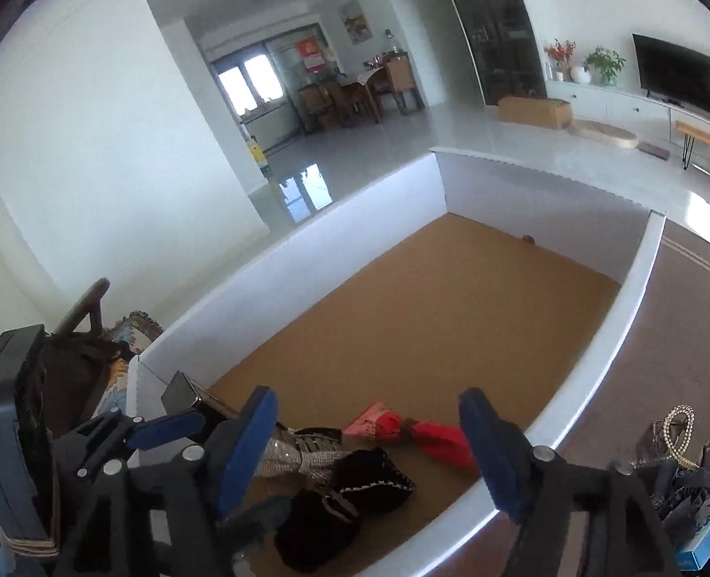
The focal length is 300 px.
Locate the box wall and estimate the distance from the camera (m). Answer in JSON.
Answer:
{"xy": [621, 321], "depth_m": 0.116}

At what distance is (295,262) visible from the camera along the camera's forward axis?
1.128 ft

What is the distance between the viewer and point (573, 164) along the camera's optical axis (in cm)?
147.8

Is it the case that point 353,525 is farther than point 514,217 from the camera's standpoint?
No

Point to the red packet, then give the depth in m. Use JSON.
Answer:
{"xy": [411, 430], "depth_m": 0.212}

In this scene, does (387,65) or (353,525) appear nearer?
(353,525)

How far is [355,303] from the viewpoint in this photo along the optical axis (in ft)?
1.184

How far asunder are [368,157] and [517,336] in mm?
2810

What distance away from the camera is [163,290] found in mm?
1760

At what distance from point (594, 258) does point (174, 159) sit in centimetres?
196.7

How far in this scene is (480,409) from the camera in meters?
0.088

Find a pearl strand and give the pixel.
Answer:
(679, 426)

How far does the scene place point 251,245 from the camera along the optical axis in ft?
6.627

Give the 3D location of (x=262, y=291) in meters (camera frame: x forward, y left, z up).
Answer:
(0.337, 0.106, -0.003)

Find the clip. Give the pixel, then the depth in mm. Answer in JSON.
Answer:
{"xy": [300, 456], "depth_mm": 192}

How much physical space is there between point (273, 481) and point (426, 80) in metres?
4.608

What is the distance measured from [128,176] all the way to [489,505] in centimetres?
202.7

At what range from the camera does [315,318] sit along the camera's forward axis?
36.6cm

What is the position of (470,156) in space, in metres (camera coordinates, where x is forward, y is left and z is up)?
(0.330, -0.140, 0.164)

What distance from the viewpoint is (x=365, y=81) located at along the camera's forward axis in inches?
132.85

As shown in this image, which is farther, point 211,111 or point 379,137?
point 379,137
